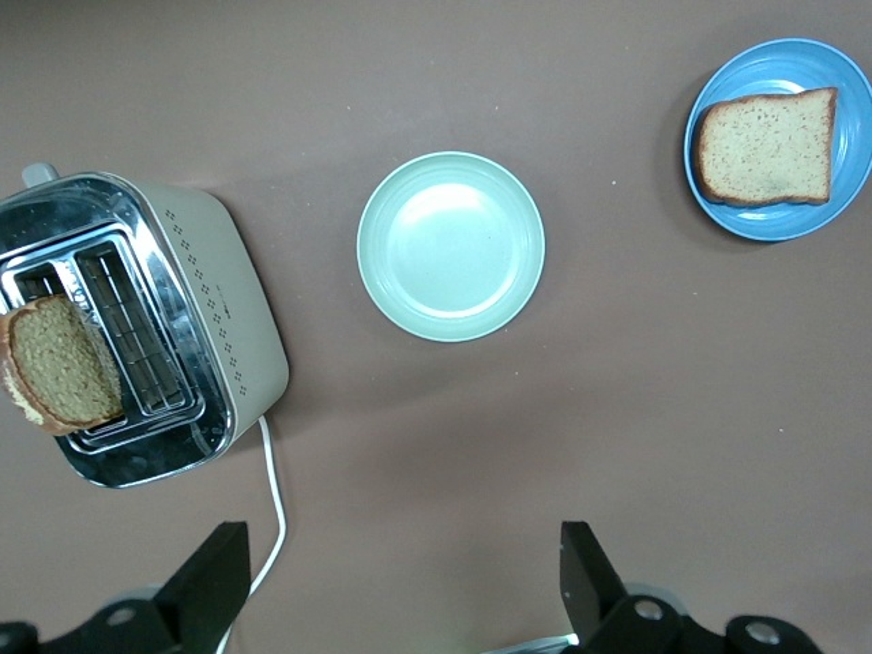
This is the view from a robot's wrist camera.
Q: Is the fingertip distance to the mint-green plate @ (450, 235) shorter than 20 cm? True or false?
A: False
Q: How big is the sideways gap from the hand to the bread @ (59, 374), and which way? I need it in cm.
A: Left by 28.3 cm
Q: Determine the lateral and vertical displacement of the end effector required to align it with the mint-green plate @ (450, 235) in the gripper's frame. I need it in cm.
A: Right by 2.0 cm / up by 13.2 cm
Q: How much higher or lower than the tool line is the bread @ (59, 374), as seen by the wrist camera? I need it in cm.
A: Up by 1.0 cm
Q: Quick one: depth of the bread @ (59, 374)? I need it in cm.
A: 40.2 cm
